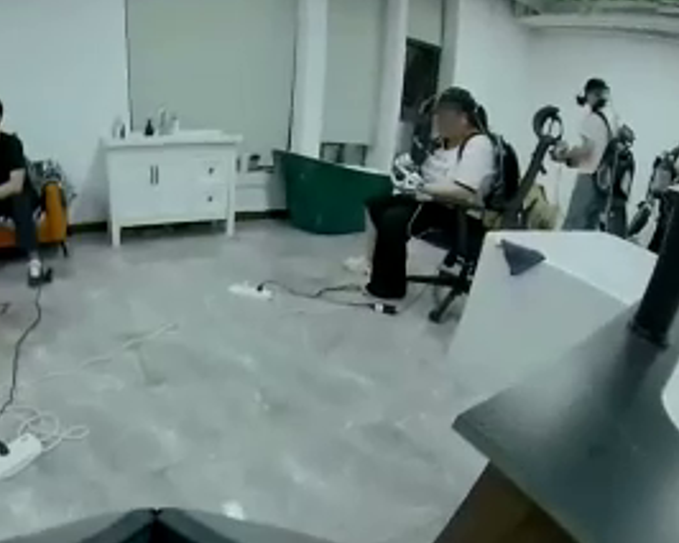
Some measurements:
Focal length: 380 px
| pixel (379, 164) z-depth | 4138 millimetres. |
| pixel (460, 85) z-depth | 4212 millimetres. |
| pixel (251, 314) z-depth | 1823 millimetres. |
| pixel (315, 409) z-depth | 1297 millimetres. |
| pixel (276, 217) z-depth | 3598 millimetres. |
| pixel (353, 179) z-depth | 3154 millimetres. |
